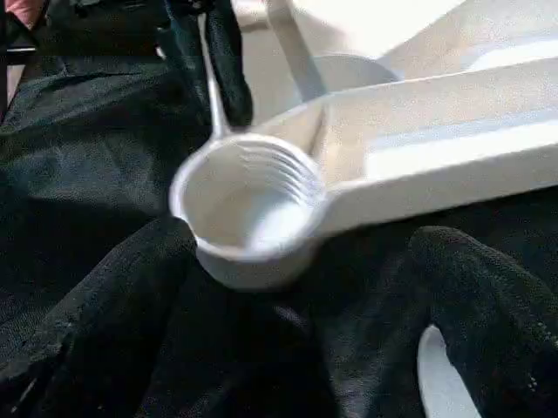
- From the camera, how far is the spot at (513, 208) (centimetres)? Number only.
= 18.1
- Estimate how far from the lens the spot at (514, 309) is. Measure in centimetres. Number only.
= 6.0
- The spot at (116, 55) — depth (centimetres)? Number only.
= 25.8
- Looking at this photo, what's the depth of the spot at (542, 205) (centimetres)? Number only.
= 18.2
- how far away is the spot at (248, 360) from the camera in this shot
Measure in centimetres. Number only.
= 14.5
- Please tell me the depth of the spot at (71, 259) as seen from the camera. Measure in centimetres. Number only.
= 17.0
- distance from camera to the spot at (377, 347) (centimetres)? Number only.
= 14.6
